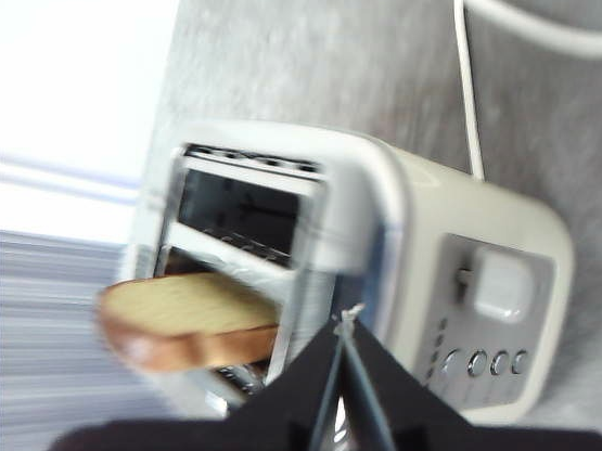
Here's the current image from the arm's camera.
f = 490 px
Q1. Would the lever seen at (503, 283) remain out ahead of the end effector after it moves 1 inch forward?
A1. Yes

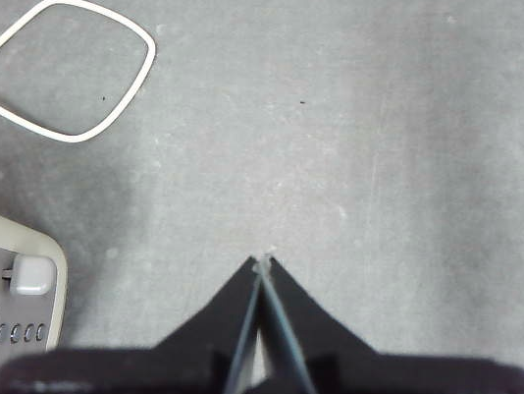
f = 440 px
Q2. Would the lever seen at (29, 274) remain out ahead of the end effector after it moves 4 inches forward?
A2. Yes

